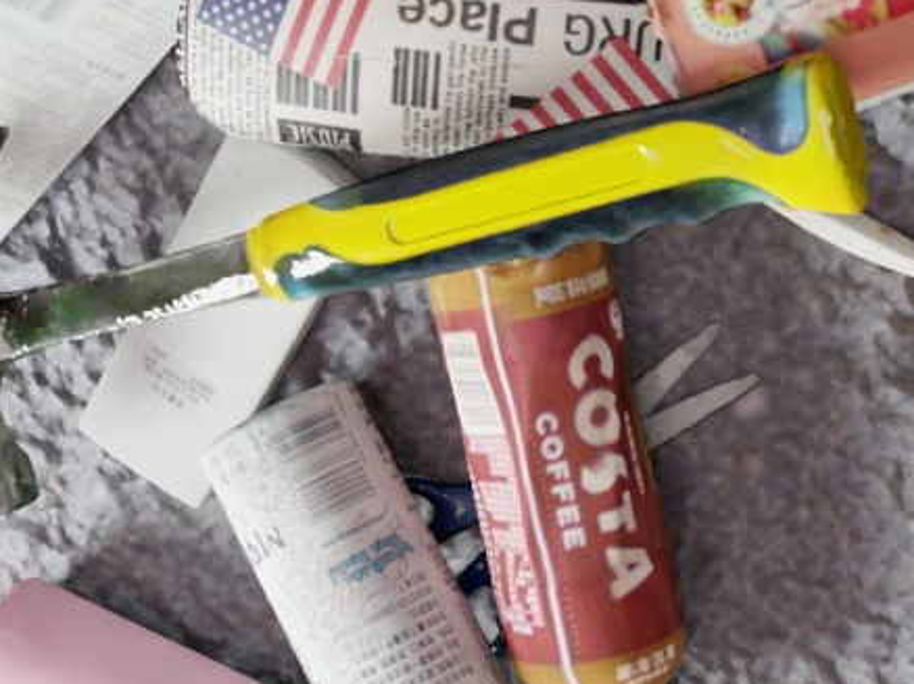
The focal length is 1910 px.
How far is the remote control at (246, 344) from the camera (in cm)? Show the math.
Edges: (316, 151), (138, 475)
Physical span parallel to the image plane ≈ 12.8 cm
Span in the image = √((316 − 138)² + (475 − 151)²) = 370 px
Depth = focal length × physical span ÷ span in the image = 1910 × 12.8 ÷ 370 = 66.1 cm
